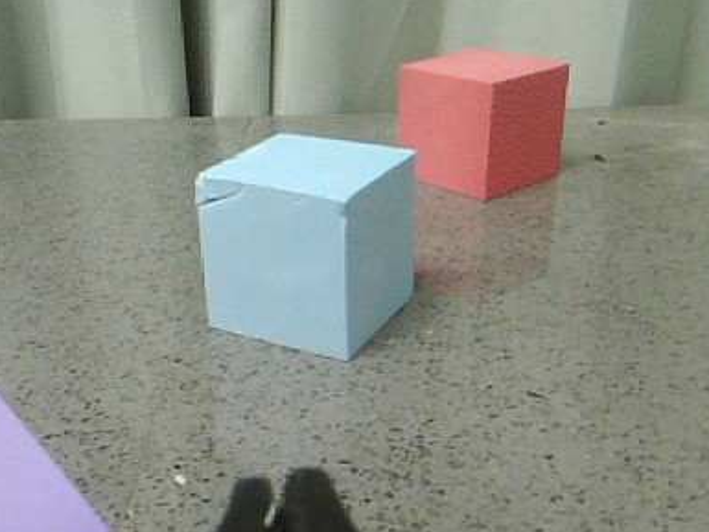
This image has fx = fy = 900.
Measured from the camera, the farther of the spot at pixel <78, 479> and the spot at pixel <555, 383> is the spot at pixel <555, 383>.
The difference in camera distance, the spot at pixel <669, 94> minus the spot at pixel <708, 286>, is 29.0 centimeters.
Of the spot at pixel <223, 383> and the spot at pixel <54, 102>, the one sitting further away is the spot at pixel <54, 102>.
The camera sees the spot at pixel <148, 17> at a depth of 59.6 centimeters.
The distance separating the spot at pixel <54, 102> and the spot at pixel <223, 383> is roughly 41.0 centimeters.
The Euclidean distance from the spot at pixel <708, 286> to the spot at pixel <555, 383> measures 10.5 centimeters.
